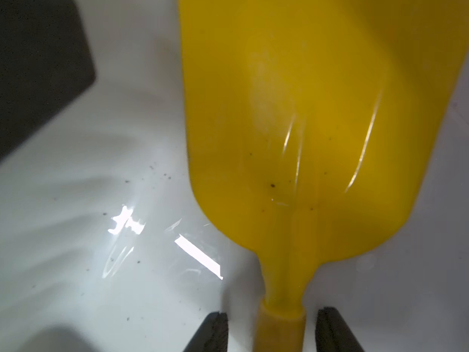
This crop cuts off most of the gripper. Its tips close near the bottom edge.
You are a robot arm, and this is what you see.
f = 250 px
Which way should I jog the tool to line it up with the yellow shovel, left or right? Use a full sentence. Horizontally, the yellow shovel is offset from the gripper to the right.
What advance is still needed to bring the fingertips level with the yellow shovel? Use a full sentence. Along where the gripper points, the separation between its tips and the yellow shovel is 0.016 m.
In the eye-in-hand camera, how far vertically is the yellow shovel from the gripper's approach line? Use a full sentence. The up/down offset of the yellow shovel from the tool axis, in the tool frame, is 0.087 m up.
